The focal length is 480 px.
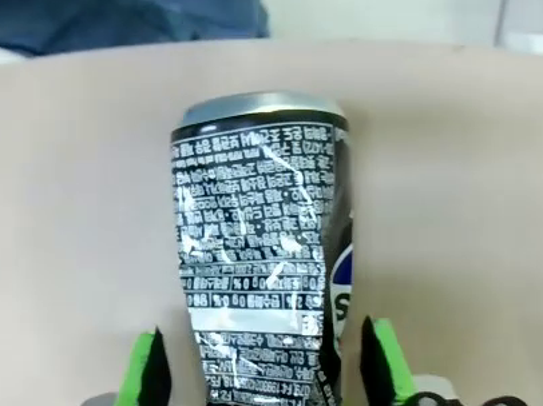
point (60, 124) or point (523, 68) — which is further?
point (60, 124)

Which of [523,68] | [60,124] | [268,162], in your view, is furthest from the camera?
[60,124]

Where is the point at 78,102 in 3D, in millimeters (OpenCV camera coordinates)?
(-74, -40, 176)

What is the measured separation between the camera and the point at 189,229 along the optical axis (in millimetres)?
130

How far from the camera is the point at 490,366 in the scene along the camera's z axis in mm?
158

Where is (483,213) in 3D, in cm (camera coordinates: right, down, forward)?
(7.3, 0.3, 15.8)

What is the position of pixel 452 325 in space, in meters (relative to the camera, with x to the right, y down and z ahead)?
(0.064, 0.042, 0.160)

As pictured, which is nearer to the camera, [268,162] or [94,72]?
[268,162]

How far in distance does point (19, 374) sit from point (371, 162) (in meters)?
0.167

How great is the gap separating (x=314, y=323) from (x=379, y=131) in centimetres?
7.4

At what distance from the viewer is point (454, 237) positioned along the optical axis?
0.524 feet

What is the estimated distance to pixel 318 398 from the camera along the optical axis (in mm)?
122

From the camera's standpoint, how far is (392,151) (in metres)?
0.162

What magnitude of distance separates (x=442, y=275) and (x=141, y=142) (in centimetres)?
11.7

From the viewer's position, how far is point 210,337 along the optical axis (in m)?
0.127

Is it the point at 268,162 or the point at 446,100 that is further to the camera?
the point at 446,100

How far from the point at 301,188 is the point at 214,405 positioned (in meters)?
0.064

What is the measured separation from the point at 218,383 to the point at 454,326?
8.6 cm

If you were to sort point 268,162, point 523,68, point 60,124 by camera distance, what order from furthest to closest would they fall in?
point 60,124, point 523,68, point 268,162

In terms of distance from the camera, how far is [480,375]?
15.8 cm

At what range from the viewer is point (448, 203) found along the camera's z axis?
0.160 metres

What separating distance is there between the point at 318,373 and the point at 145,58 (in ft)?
0.414

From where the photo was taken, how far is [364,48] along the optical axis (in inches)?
6.44
